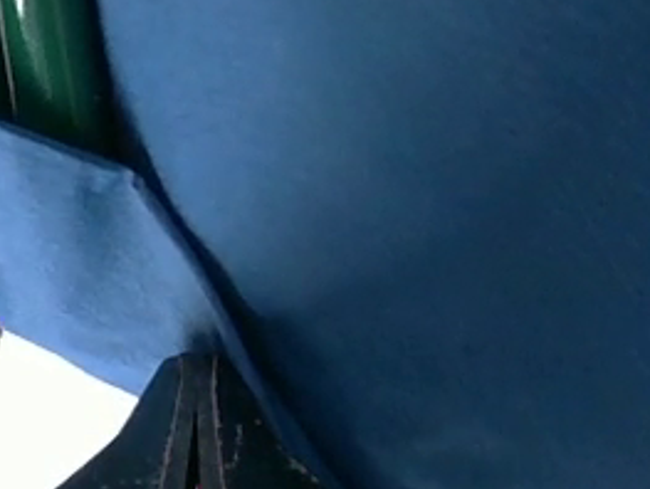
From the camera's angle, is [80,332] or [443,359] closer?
[443,359]

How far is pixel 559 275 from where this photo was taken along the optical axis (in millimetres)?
99

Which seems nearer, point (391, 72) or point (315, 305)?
point (391, 72)

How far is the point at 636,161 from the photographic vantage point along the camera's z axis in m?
0.087

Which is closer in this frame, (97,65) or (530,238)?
(530,238)

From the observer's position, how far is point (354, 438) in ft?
0.443

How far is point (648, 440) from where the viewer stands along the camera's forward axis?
0.333 feet

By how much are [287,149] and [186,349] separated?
0.045 metres

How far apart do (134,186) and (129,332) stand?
2.7 cm

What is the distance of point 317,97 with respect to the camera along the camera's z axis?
10.9 centimetres

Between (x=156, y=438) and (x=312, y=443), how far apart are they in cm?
4.2

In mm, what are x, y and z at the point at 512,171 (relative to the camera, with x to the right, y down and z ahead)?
(18, -7, 96)

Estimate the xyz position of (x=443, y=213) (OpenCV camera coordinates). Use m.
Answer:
(0.012, -0.003, 0.105)

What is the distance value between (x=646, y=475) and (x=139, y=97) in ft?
0.260

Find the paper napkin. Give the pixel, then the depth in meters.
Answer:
[525,33], 0.088 meters

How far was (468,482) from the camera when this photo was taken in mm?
123

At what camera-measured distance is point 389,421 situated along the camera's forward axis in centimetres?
12.8

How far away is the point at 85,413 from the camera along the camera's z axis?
0.212 meters
